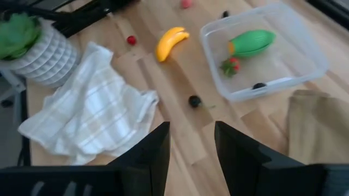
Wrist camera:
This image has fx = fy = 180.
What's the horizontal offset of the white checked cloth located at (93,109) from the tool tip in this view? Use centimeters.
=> Left: 17.5 cm.
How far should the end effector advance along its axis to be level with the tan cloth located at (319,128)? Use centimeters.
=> Approx. 15.7 cm.
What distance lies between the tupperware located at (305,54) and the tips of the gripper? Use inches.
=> Approx. 14.0 in.
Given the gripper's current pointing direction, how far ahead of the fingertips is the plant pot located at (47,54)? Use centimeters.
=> Approx. 29.0 cm.
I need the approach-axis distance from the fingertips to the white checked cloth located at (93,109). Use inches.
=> Approx. 8.5 in.
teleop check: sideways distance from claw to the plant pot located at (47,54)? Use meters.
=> Left: 0.293 m.
